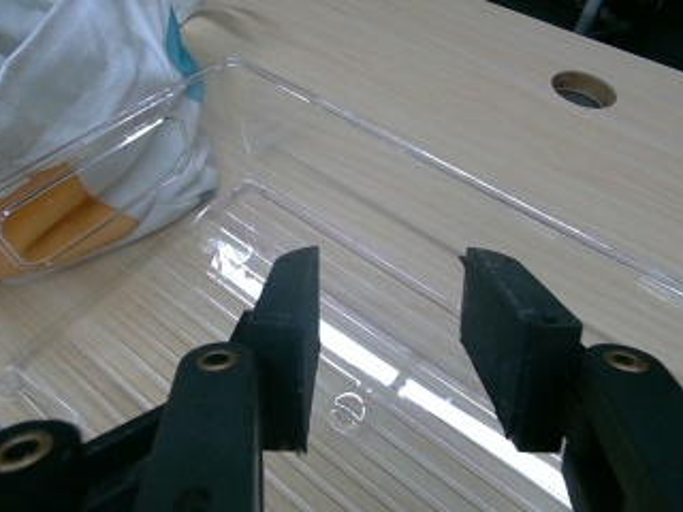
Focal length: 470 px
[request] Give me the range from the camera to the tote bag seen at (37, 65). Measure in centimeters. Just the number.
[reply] 16.1
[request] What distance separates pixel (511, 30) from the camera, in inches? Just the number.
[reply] 15.7
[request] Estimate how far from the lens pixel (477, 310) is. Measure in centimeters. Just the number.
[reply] 9.4
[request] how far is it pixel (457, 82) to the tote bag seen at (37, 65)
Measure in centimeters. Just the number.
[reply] 27.4
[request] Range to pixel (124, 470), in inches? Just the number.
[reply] 2.6
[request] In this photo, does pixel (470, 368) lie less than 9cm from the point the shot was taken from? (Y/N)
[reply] N
